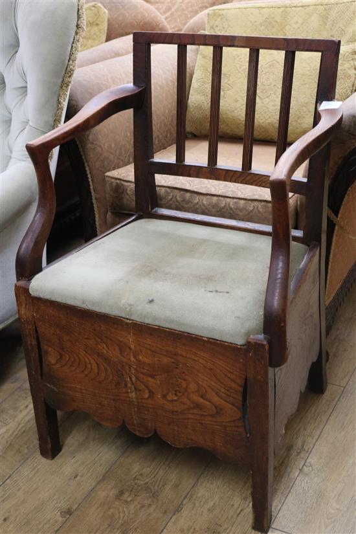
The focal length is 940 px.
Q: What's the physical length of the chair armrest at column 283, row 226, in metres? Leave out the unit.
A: 0.48
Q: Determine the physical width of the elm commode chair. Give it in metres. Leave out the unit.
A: 0.61
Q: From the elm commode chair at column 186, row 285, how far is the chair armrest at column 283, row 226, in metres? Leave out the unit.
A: 0.24
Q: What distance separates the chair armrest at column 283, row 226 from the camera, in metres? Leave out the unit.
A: 1.66
